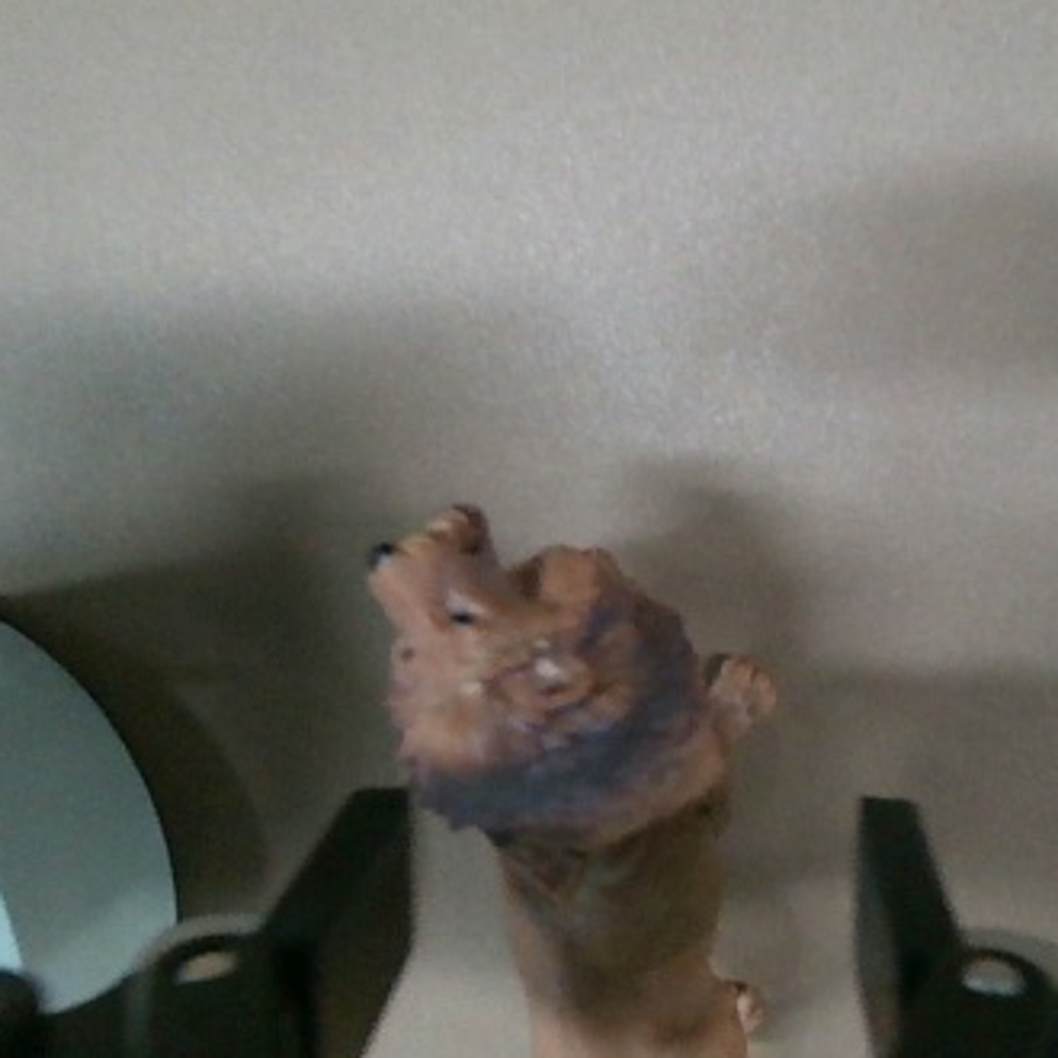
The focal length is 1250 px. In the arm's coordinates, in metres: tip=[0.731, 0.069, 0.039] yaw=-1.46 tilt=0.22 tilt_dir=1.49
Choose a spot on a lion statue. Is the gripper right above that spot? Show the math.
Lion statue: at (581, 848)
Going straight down, the gripper lands at: (631, 906)
Gap right in the image ~ 0.001 m
Gap up in the image ~ 0.016 m
Image right, in the arm's axes = (cos(yaw), sin(yaw)) = (cos(-1.46), sin(-1.46)) = (0.111, -0.994)
Image up, in the arm's axes = (-sin(yaw), cos(yaw)) = (0.994, 0.111)
Move = gap right * image right + gap up * image up = 0.001 * (0.111, -0.994) + 0.016 * (0.994, 0.111) = (0.016, 0.001) m
Goal = tip + move = (0.731, 0.069) + (0.016, 0.001) = (0.747, 0.070) m
Distance to move = sqrt(0.016**2 + 0.001**2) = 0.016 m
Lined up (within 0.02 m)? 0.016 < 0.02, so yes
